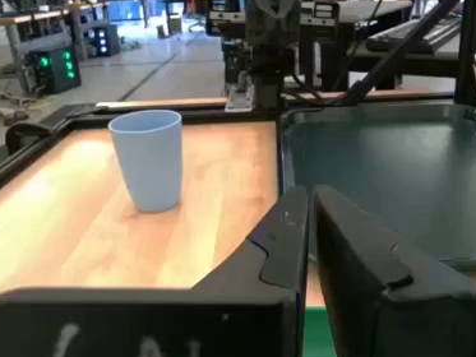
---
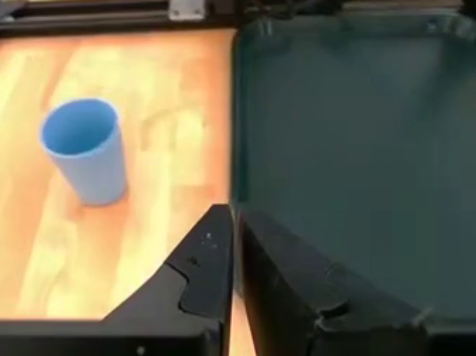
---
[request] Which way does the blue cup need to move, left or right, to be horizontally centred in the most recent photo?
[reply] Right.
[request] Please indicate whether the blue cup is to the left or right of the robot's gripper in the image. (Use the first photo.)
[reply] Left.
